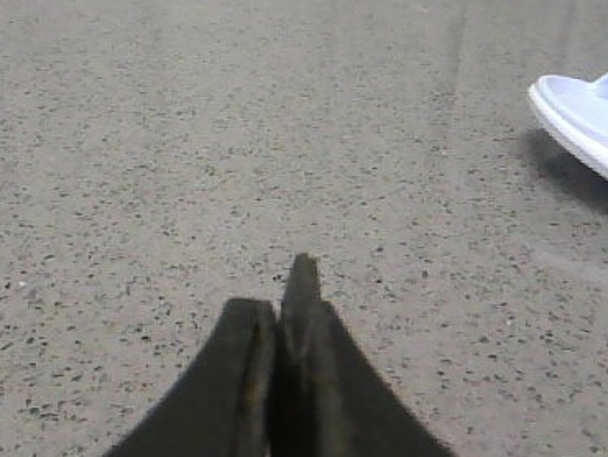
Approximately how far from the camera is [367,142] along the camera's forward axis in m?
0.368

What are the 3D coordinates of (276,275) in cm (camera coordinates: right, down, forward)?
(-0.9, 1.6, 27.1)

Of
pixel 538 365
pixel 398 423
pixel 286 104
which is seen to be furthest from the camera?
pixel 286 104

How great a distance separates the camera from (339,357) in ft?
0.314

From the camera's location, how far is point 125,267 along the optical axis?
270mm

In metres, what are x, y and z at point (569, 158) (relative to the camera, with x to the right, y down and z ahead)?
(0.118, -0.031, 0.362)

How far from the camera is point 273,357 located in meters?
0.106

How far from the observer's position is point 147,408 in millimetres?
214

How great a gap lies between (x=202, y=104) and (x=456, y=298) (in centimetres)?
18.6

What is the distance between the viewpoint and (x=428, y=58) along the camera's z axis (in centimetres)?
47.5

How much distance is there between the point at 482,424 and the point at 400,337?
0.127ft

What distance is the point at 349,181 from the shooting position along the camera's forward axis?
331 millimetres

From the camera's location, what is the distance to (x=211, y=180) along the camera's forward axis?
0.327 meters

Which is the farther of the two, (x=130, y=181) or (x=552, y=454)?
(x=130, y=181)

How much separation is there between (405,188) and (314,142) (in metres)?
0.056

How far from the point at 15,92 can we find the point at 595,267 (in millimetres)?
282

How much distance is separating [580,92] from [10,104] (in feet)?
0.874

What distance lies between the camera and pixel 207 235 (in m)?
0.289

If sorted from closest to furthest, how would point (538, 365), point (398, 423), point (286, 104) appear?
point (398, 423) → point (538, 365) → point (286, 104)

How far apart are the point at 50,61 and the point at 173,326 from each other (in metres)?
0.253

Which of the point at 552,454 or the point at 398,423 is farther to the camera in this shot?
the point at 552,454

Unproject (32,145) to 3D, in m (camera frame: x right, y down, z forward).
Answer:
(-0.118, -0.036, 0.348)

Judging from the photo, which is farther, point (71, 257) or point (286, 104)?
point (286, 104)
